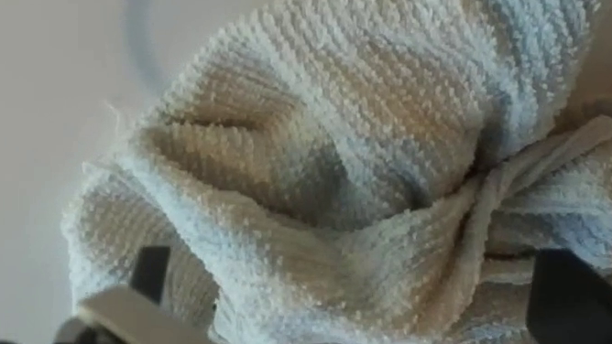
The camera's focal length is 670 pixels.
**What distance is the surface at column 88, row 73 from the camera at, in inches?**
9.4 inches

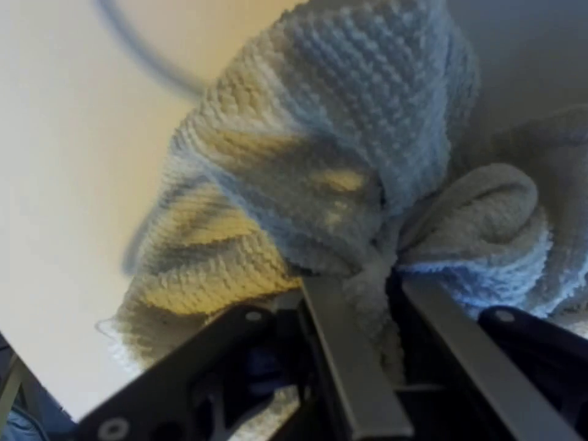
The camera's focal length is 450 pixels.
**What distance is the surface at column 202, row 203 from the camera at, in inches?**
5.7 inches

